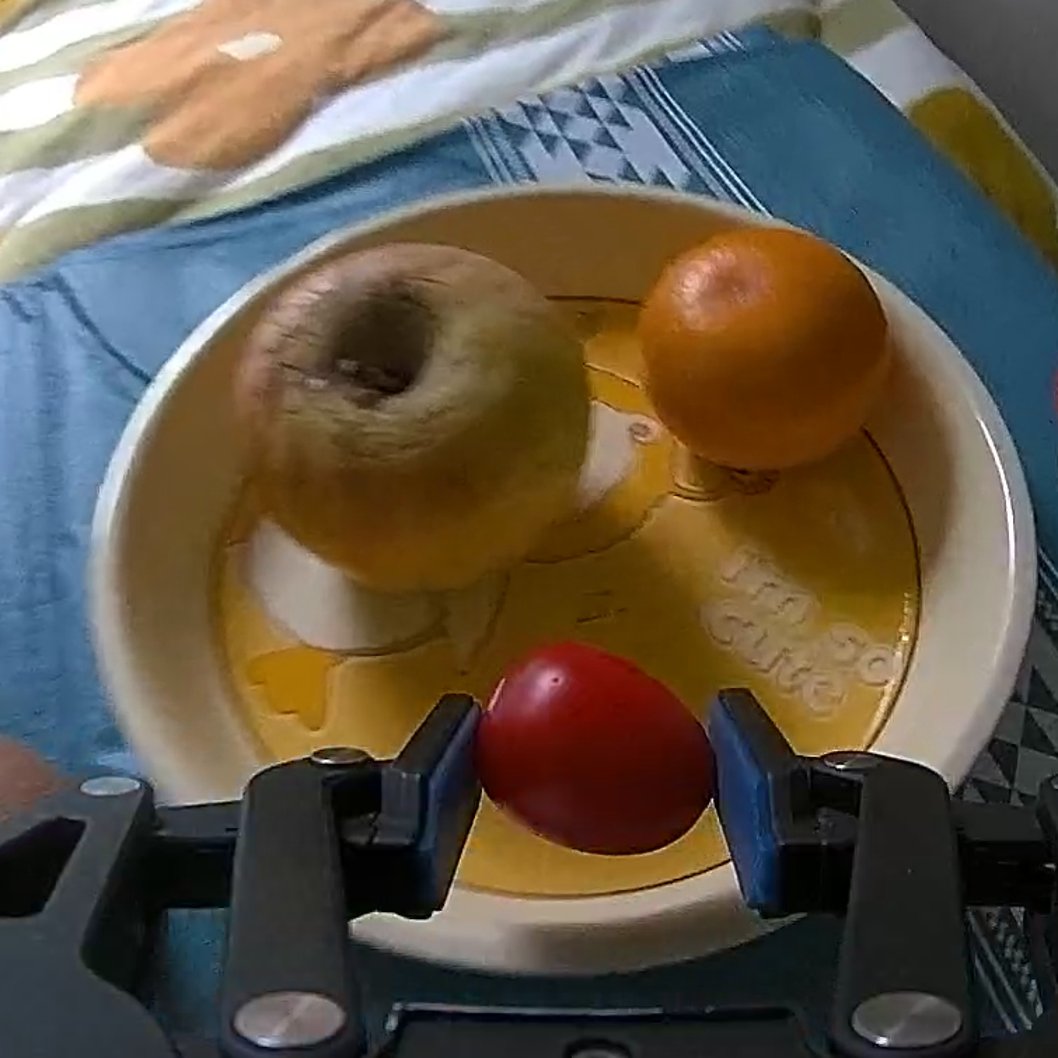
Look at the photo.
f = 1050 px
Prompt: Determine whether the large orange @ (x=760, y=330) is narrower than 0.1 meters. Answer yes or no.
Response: yes

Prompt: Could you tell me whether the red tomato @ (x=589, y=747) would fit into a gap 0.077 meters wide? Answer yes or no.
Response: yes

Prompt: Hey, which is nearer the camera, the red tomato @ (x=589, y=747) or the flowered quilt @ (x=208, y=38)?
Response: The red tomato sits closer.

